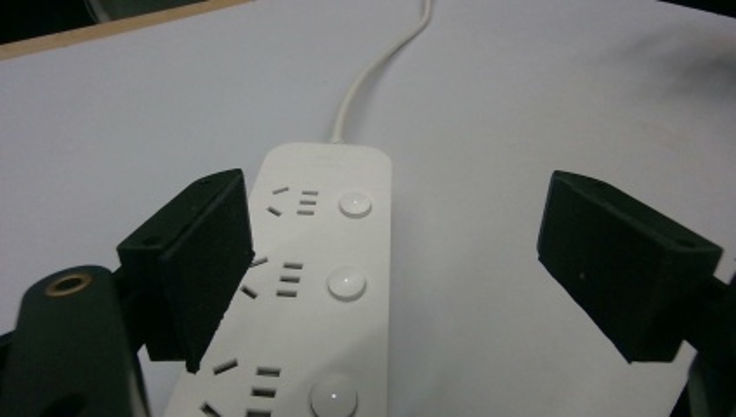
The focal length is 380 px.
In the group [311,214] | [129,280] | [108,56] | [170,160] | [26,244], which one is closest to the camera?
[129,280]

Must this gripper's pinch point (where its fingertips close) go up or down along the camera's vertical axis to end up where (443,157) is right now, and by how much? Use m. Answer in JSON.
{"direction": "up", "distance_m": 0.040}

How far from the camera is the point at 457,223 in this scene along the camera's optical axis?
209mm

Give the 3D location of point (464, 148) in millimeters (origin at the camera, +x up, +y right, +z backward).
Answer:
(41, 67, -257)

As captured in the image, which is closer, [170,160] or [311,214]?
[311,214]

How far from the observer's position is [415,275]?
184 millimetres

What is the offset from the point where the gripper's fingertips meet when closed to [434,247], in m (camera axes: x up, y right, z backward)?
(-0.014, 0.025, -0.084)

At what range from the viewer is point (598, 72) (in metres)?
0.344

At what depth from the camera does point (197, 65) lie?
344mm

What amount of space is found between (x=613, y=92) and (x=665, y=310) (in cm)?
31.5

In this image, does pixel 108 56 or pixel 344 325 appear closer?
pixel 344 325

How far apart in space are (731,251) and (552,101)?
0.521ft

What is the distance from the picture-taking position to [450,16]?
1.456 ft

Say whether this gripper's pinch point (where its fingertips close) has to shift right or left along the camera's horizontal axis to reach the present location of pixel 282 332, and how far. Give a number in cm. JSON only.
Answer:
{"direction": "left", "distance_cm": 4.0}

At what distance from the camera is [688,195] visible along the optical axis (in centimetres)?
22.6

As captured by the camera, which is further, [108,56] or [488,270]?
[108,56]

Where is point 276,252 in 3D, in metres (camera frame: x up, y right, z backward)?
(-0.018, -0.037, -0.154)

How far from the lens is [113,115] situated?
28.2cm

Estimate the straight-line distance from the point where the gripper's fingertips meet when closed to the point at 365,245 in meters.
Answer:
0.048

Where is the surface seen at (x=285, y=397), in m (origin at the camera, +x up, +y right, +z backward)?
(-0.058, -0.025, -0.115)

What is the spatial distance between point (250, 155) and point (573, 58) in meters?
0.322

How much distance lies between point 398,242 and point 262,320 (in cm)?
8.7

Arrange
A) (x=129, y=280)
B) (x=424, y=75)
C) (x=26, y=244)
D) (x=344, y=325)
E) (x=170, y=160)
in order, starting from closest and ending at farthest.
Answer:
(x=129, y=280)
(x=344, y=325)
(x=26, y=244)
(x=170, y=160)
(x=424, y=75)

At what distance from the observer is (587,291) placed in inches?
3.27

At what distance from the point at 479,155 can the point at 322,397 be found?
0.621 feet

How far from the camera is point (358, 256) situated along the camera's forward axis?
0.154 m
